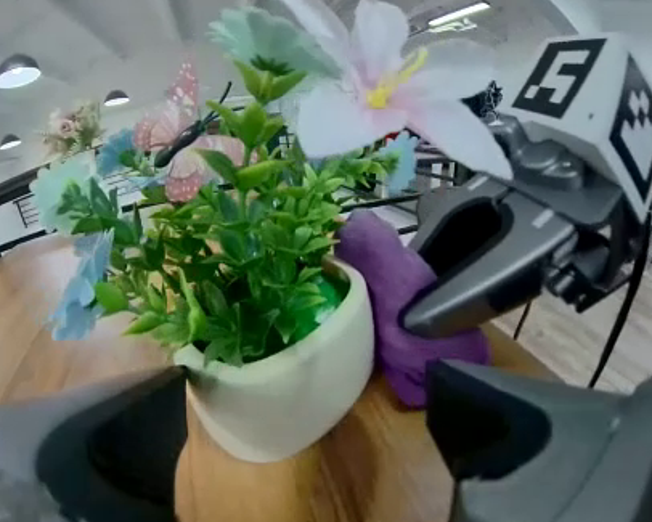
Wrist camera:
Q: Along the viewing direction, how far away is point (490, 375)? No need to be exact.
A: 10cm or so.
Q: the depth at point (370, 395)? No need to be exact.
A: Estimated at 16cm.
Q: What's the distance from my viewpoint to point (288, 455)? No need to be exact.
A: 12cm.
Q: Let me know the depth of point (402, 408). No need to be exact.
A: About 15cm.
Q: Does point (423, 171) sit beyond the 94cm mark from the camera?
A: yes
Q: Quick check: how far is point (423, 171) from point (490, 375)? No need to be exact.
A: roughly 207cm
